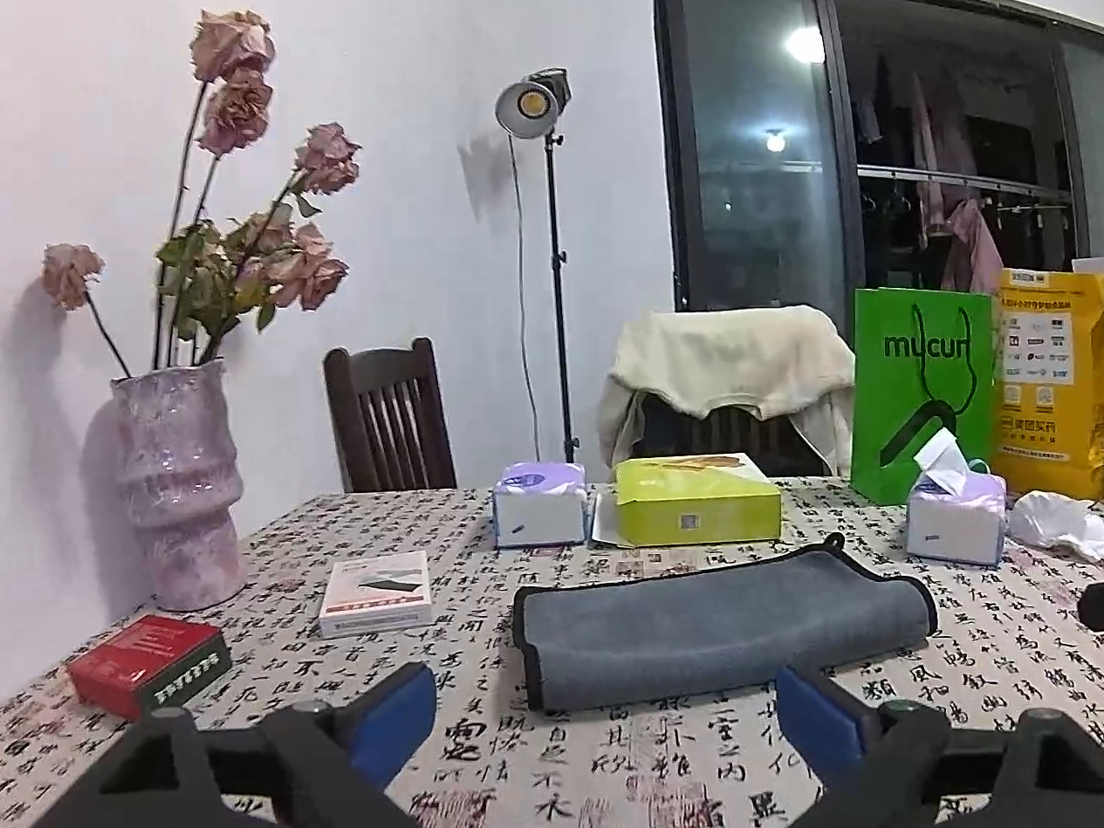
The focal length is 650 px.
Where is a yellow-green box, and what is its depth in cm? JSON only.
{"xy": [696, 499], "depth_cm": 65.8}
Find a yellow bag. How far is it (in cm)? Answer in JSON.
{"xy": [1055, 330], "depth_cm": 66.3}
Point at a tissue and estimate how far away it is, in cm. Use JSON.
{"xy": [1045, 518], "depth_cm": 57.7}
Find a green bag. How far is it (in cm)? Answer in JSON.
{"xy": [924, 353], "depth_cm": 71.0}
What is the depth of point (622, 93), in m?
1.88
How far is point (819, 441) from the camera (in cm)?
157.9
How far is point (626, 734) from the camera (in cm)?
36.6
